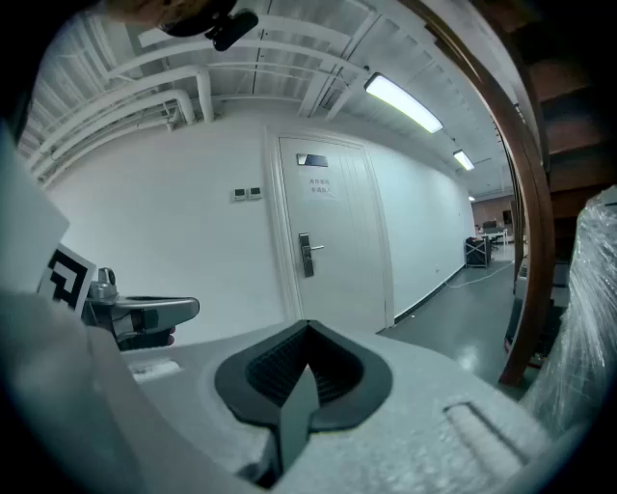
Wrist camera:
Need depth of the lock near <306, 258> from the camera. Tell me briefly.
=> 1081 mm.
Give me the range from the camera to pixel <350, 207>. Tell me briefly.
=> Somewhere near 1243 mm.
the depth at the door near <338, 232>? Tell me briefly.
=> That's 1191 mm.
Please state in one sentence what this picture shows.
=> The picture shows a wide-angle view of an indoor space with a closed door in a plain wall, seen from behind a gripper device in the foreground.
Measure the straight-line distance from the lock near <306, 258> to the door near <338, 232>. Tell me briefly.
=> Approximately 356 mm.
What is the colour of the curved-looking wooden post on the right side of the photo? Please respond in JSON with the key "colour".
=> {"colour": "brown"}
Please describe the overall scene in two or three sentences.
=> The scene is an indoor area with pale walls, exposed pipes along the ceiling and bright rectangular lights overhead. A closed door with a handle and a posted notice stands near the centre, and a corridor with a grey floor extends to the right. Part of a gripper device fills the foreground, and something wrapped in clear plastic is visible at the right edge.
